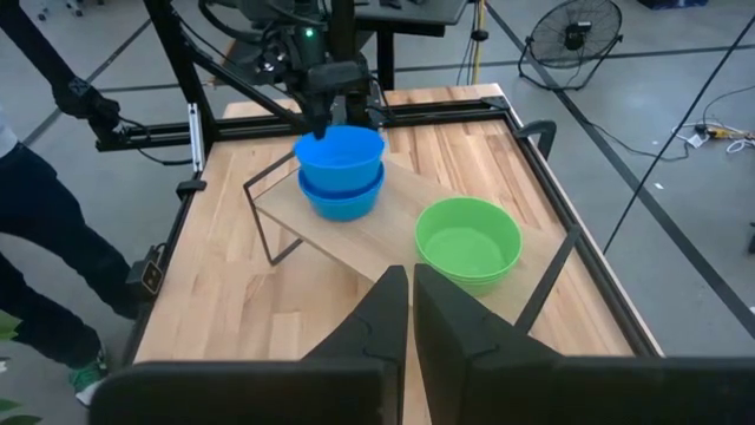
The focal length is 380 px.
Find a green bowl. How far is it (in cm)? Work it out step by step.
Pixel: (467, 234)
Edges: (424, 208), (510, 267)
Size in the image = sqrt((510 - 424)^2 + (267 - 208)^2) = 104 px
Physical size ≈ 11.9 cm
Distance = focal length * physical size / size in the image = 380 * 11.9 / 104 = 43.5 cm
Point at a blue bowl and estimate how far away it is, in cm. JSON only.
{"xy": [334, 208], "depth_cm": 50.7}
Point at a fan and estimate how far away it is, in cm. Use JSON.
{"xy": [575, 37], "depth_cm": 255.1}
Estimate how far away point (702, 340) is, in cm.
139.9
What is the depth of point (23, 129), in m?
2.61
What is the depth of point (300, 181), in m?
0.52
